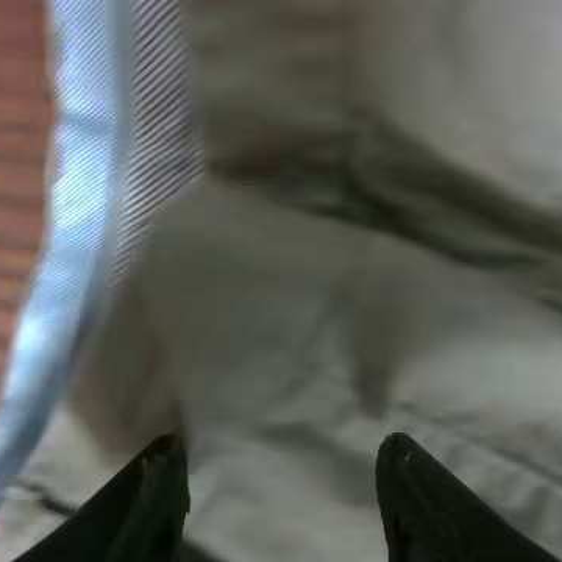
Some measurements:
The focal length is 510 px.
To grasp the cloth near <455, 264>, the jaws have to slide right.
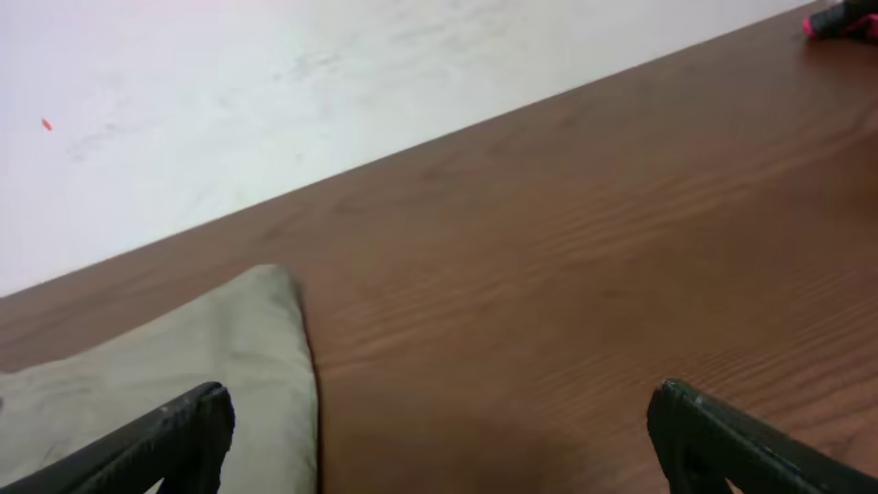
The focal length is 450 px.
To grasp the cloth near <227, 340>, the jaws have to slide left.
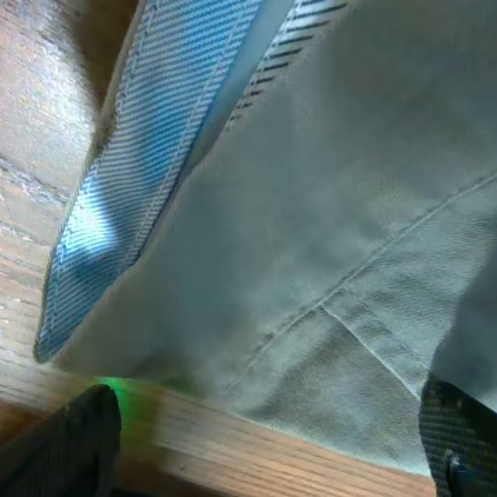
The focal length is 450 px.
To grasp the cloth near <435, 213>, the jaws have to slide right.
